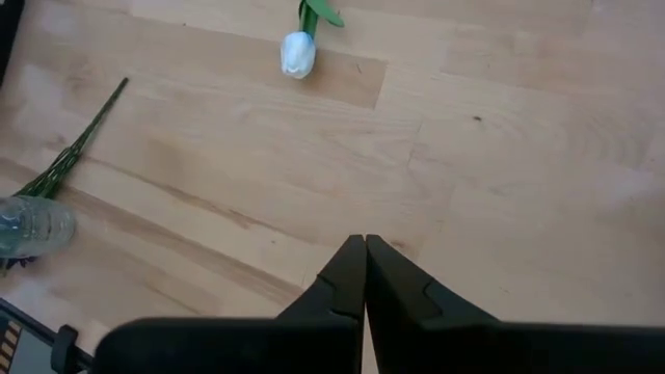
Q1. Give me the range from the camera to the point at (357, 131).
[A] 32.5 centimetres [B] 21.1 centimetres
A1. A

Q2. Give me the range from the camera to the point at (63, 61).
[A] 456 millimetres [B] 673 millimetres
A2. A

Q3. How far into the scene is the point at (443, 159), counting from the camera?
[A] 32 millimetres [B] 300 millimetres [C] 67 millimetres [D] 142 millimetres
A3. B

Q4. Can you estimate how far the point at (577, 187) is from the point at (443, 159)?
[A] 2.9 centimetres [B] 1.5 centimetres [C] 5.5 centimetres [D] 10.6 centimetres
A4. D

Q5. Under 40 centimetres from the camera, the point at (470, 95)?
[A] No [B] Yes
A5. B

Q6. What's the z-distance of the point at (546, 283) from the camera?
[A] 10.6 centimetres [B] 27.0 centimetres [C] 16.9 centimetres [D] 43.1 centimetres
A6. B

